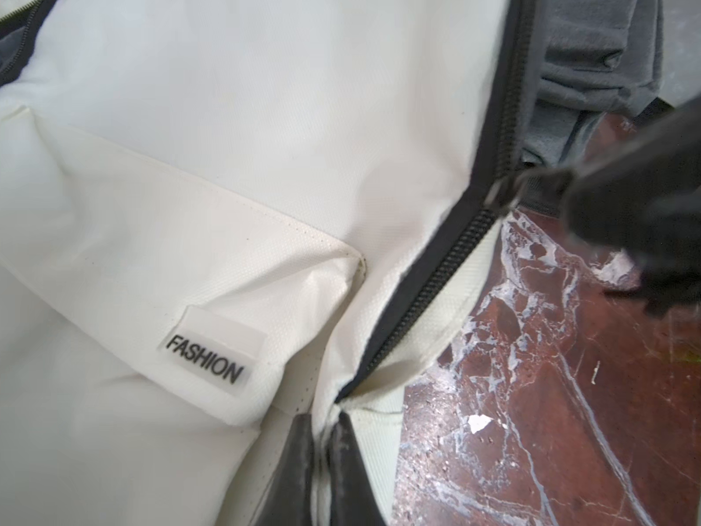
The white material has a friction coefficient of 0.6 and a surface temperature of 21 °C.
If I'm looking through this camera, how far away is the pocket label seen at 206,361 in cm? 9.8 centimeters
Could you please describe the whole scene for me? A white fabric item with a black zipper and a small label reading "FASHION" fills most of the view. It rests on a reddish-brown, marble-like surface with pale veins, and some folded grey fabric lies behind it. Dark, blurry gripper parts reach in from the right, close to the zipper pull, and more dark parts are at the bottom.
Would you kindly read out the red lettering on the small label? The lettering is black, not red; it says "FASHION".
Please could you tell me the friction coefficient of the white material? 0.6
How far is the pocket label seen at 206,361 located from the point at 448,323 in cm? 8.2 centimeters
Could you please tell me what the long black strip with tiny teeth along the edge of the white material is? A zipper
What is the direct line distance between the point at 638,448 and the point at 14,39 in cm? 47.9 centimeters
